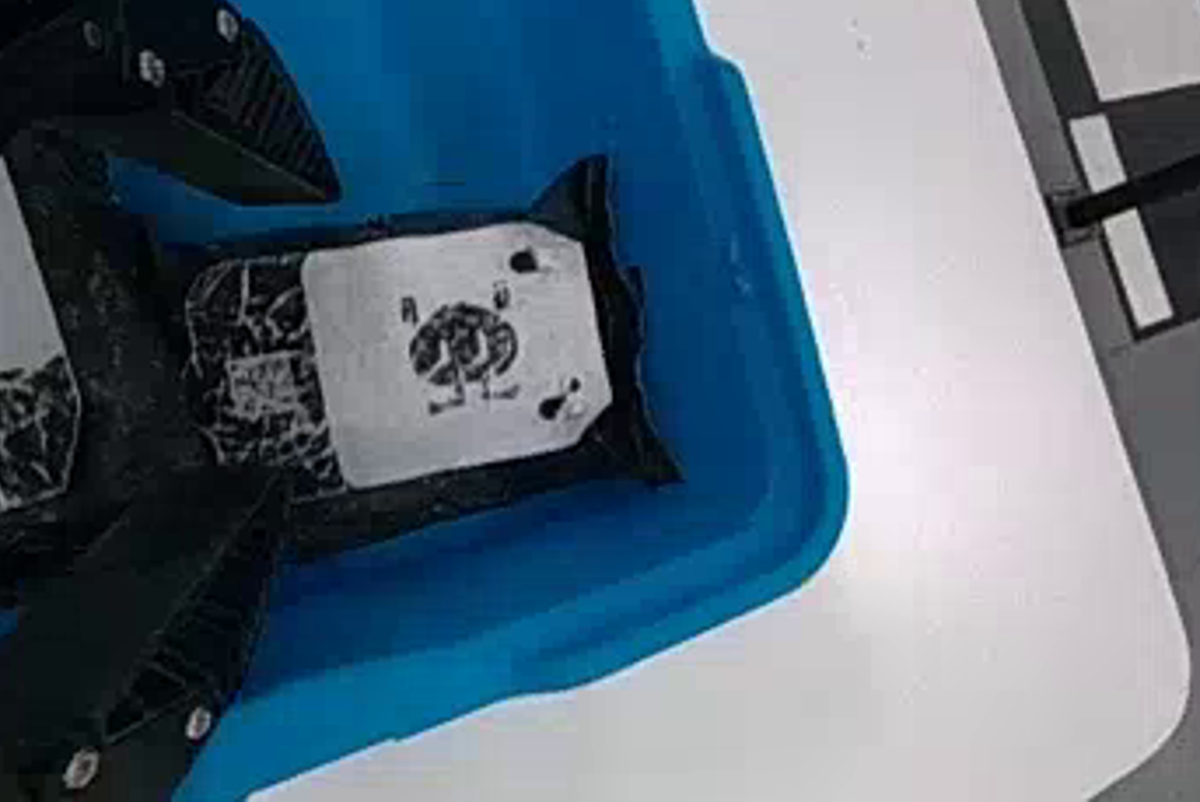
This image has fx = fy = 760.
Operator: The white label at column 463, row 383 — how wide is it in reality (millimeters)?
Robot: 66
